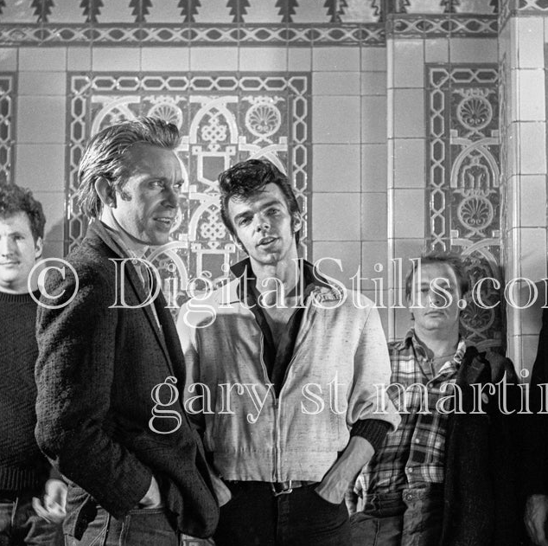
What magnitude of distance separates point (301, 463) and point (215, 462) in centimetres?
21

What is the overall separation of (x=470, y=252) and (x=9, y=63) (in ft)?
5.24

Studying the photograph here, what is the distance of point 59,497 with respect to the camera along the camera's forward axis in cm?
271

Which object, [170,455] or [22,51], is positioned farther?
[22,51]

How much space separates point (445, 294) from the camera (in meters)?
2.90

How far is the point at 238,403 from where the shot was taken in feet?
7.72

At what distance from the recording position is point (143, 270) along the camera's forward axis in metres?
2.10

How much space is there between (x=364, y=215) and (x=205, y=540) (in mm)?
1236

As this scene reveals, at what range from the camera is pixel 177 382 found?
6.88 feet

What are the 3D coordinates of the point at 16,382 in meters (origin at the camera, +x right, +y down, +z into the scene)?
(-0.69, 0.30, 2.73)

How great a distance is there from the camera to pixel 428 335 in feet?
9.38

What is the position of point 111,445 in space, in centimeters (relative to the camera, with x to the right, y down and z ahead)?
(-31, 33, 193)

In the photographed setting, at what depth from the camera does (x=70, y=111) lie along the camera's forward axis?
322 centimetres

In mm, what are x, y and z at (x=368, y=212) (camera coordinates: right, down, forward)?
(304, -194, 3168)

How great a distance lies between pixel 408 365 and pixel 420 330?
0.37 ft

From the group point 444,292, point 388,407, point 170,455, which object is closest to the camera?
point 170,455

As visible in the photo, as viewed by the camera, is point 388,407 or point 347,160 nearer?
point 388,407

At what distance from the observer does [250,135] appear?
3192 millimetres

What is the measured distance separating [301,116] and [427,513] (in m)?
1.31

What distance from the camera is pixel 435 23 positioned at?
3137 mm

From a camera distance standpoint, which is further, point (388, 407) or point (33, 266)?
point (33, 266)

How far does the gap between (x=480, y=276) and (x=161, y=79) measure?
1.20 meters

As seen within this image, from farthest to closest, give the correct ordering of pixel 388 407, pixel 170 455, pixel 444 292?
pixel 444 292 → pixel 388 407 → pixel 170 455
